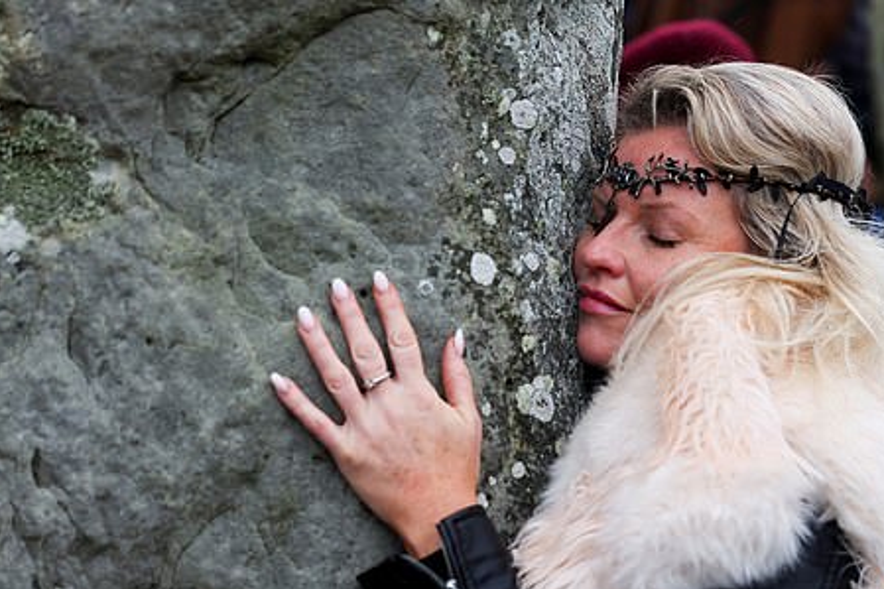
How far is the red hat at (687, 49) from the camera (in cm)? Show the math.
Endpoints: (619, 75), (751, 47)
True span ≈ 30.3 cm
Span in pixels = √((751 - 619)² + (75 - 47)²) = 135 px
Focal length ≈ 1360 px
Depth = focal length × true span / span in pixels = 1360 × 30.3 / 135 = 305.2 cm
